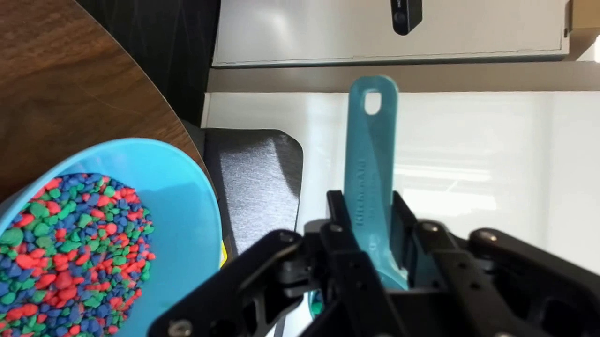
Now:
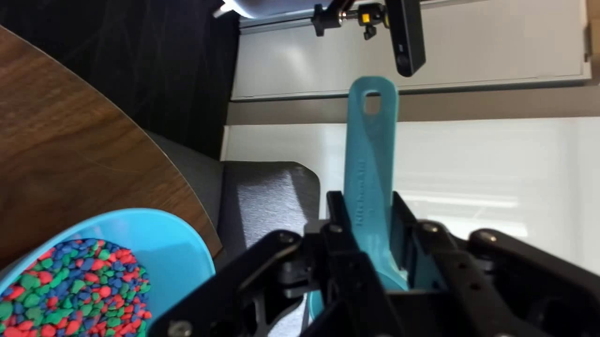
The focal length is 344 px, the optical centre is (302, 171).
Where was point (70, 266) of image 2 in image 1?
[77, 199]
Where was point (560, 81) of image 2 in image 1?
[540, 55]
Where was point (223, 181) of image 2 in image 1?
[204, 150]
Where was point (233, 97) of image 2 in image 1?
[214, 63]
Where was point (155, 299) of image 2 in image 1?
[158, 241]
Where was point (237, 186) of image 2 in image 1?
[220, 153]
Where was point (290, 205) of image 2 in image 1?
[274, 173]
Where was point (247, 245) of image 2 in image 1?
[231, 212]
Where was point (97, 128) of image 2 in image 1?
[97, 61]
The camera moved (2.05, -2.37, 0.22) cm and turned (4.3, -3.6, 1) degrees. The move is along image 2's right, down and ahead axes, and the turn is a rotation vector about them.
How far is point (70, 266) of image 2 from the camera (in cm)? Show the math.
In image 1: (77, 199)
Lens distortion: small
Without the rotation = (77, 199) rotated by (-4.3, 3.6, -1) degrees = (106, 227)
Disparity in y = 227 − 266 = -39 px
Pixels from centre = 227 − 171 = 56 px
Depth = (focal length × move down − pixels from centre × move ahead) / disparity = (344 × (-2.37) − 56 × 0.22) / (-39) = (-815.28 − 12.32) / (-39) = -827.6 / (-39) = 21.2 cm
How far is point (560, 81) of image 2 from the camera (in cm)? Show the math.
In image 1: (540, 55)
Lens distortion: small
Without the rotation = (540, 55) rotated by (-4.3, 3.6, -1) degrees = (565, 74)
Disparity in y = 74 − 81 = -7 px, too small to triangulate
Estimated depth ≈ 120.9 cm
